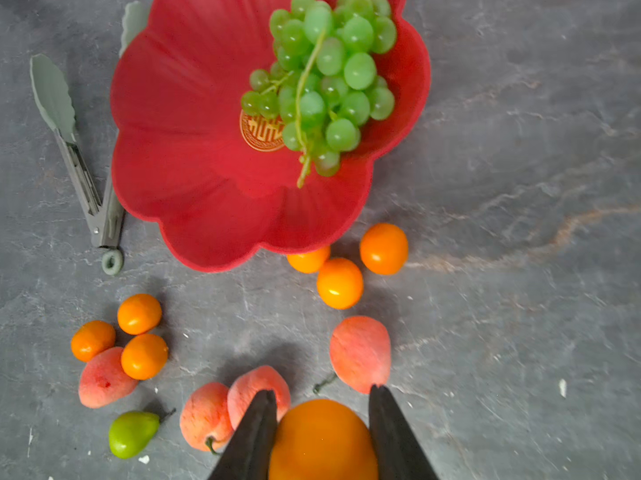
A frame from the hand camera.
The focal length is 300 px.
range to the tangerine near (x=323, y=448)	7.7 centimetres
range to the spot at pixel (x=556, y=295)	18.5 centimetres
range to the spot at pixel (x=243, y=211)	24.3 centimetres
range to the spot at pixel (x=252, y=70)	27.0 centimetres
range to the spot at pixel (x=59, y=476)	28.8 centimetres
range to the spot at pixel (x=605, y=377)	17.4 centimetres
